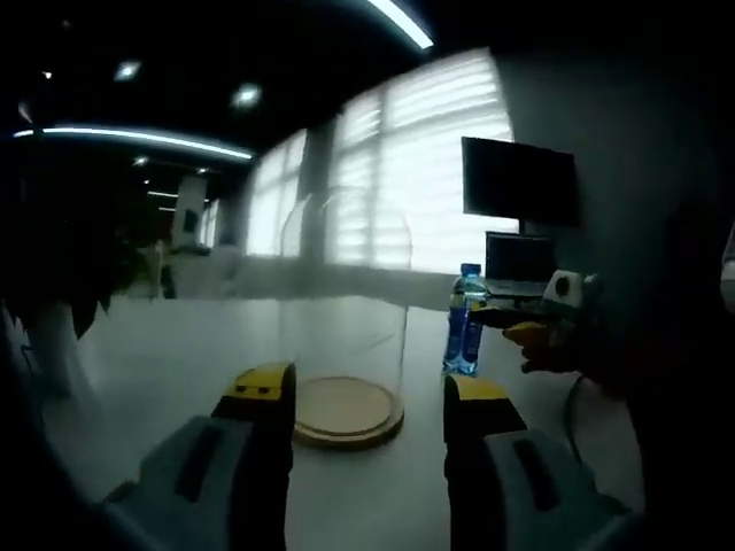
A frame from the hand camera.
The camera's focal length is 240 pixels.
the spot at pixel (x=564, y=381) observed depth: 0.316 meters
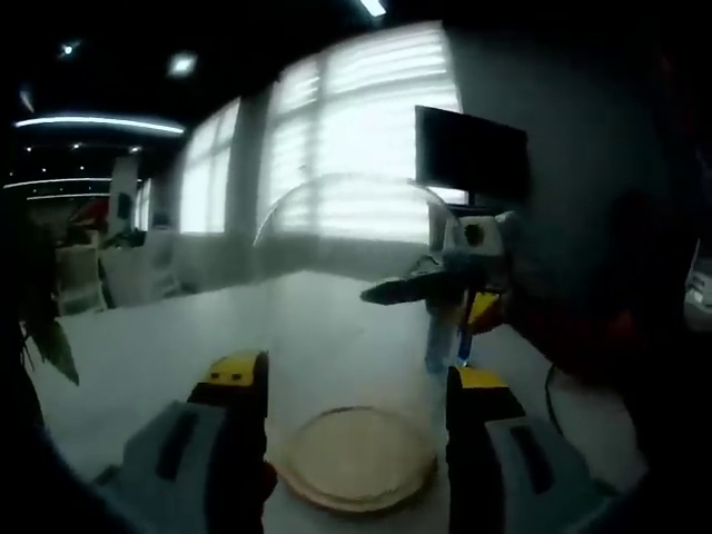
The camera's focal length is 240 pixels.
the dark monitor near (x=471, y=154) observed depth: 0.919 meters
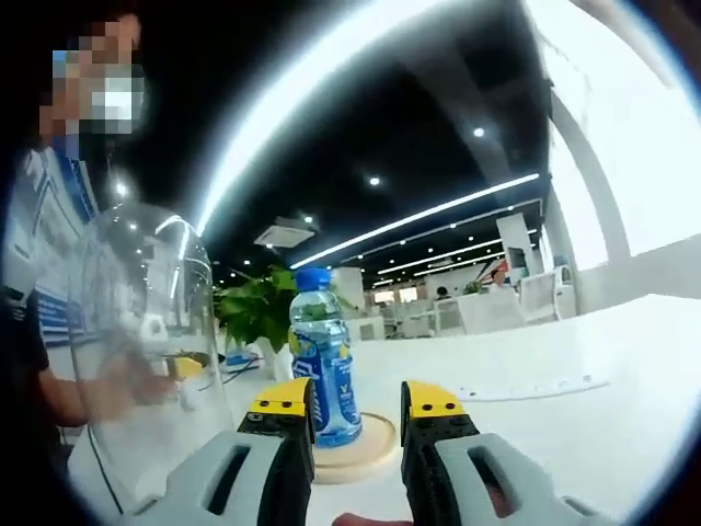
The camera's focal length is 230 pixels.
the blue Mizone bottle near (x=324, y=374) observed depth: 0.217 meters
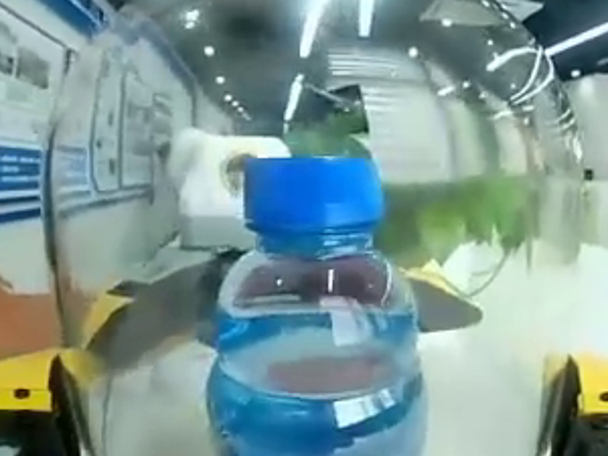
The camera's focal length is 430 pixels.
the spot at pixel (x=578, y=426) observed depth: 0.058 meters
